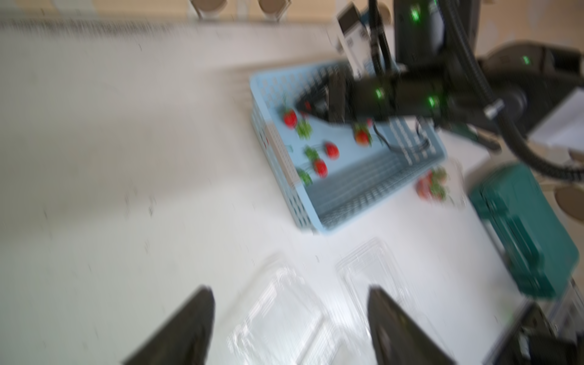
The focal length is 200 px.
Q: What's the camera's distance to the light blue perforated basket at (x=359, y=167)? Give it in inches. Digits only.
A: 15.1
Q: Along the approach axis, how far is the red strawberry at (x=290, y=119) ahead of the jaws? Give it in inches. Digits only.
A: 11.4
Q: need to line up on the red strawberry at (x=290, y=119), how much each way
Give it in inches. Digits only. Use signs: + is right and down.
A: [-0.1, -0.7]
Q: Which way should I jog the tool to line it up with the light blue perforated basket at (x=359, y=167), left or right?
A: right
